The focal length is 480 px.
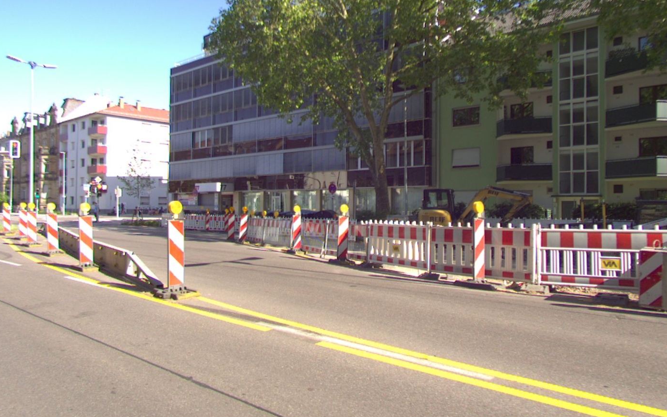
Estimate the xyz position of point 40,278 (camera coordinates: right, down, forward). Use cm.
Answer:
(-598, 139, 980)

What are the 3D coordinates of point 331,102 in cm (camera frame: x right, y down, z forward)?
(-15, -695, 3228)

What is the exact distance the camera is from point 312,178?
1582 inches

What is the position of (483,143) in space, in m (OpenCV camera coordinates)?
(9.81, -4.14, 31.10)

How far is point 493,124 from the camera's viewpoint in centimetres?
3069

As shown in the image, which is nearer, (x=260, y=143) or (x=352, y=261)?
(x=352, y=261)

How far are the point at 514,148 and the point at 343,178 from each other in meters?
13.2

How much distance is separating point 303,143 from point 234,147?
951 cm

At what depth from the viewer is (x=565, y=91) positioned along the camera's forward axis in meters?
29.4

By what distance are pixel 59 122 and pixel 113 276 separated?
261 ft

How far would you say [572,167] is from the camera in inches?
1092

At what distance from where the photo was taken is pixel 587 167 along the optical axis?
32146 mm

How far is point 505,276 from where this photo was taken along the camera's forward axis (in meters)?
8.48

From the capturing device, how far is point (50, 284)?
29.7 ft

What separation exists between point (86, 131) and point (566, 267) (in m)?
72.5

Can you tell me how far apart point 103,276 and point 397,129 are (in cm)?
2755

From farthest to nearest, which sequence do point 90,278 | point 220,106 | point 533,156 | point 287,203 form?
point 220,106 > point 287,203 > point 533,156 > point 90,278

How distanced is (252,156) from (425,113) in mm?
18400

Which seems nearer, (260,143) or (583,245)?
(583,245)

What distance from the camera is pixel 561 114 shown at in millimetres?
28791

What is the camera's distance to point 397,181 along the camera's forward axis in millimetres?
34892

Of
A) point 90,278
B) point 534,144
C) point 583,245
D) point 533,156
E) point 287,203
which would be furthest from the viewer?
point 287,203

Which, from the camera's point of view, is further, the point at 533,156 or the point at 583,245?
the point at 533,156
